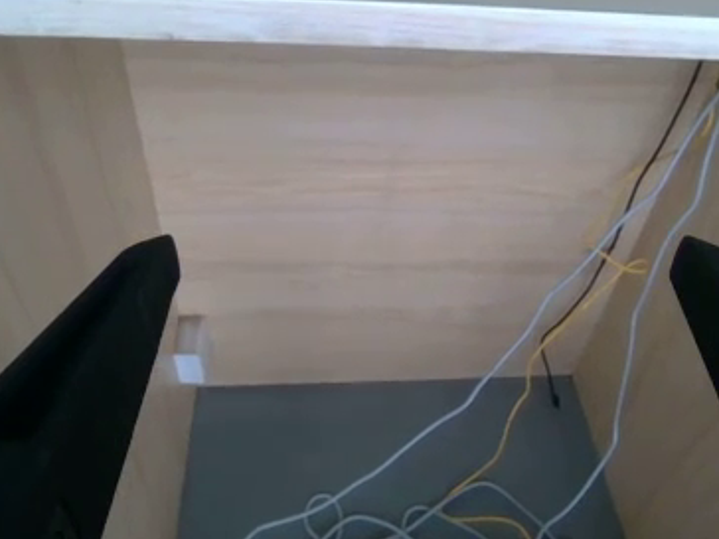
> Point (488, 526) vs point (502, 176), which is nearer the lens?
point (502, 176)
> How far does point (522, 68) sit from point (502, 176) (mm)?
159 mm
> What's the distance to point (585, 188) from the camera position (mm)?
931 mm
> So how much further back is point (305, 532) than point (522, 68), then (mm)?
243 mm
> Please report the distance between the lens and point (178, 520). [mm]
1046 mm
